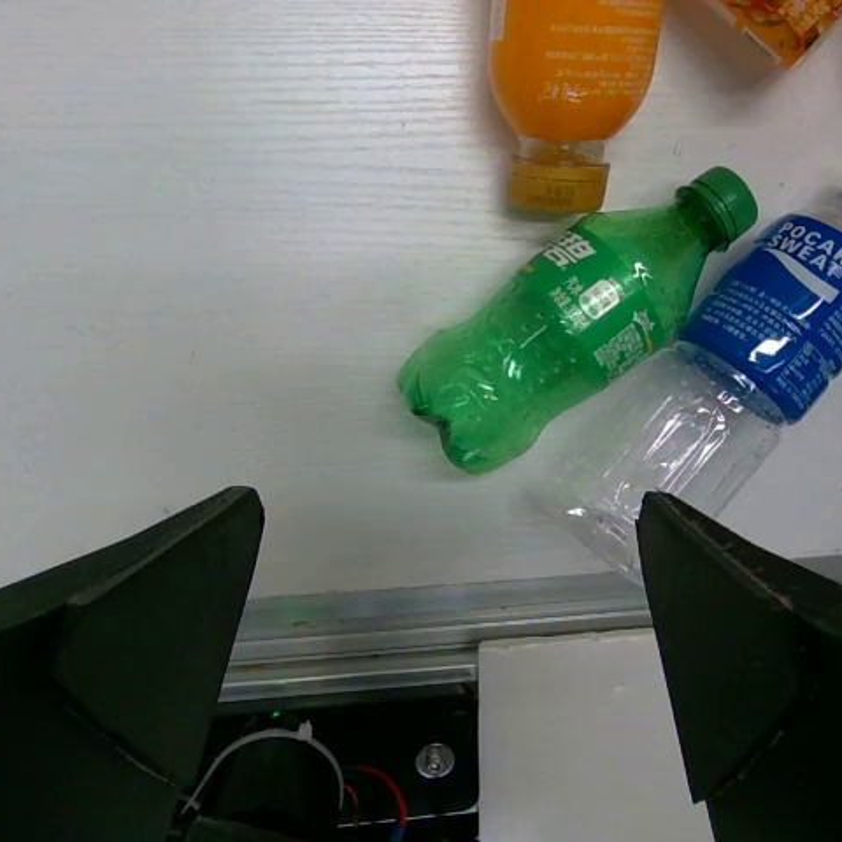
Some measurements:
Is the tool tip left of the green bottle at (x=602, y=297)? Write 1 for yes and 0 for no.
1
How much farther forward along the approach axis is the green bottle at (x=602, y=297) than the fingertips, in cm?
11.7 centimeters
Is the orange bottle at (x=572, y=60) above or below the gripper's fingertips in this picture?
above
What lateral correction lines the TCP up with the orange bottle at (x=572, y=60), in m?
0.039 meters right
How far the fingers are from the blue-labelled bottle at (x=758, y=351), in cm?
17.1 centimeters
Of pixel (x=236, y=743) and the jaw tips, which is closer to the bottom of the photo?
pixel (x=236, y=743)
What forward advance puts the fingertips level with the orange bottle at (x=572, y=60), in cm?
16.7 centimeters
